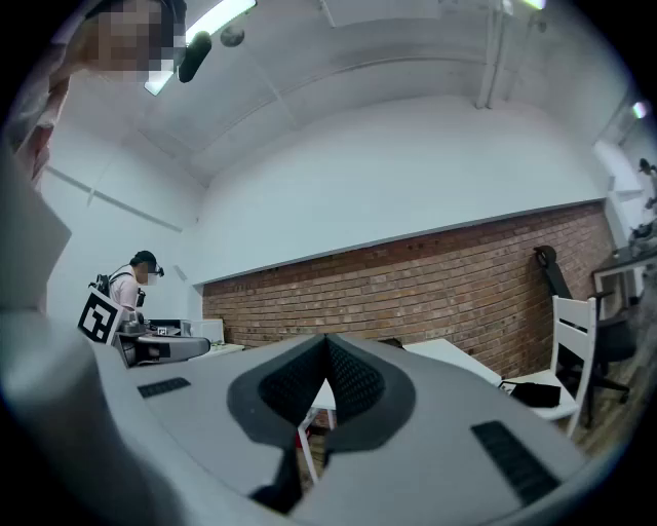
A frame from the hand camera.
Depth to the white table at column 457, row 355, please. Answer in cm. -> Approximately 51.7 centimeters.
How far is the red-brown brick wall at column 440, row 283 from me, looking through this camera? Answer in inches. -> I'd say 34.3 inches.
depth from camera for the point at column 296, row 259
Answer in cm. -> Around 111.5 centimeters.
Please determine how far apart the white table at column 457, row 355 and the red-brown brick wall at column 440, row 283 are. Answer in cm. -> Roughly 47.7 centimeters in a straight line.
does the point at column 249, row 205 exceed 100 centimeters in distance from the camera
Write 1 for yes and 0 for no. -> 1
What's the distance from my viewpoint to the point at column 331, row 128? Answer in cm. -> Around 138.3 centimeters.
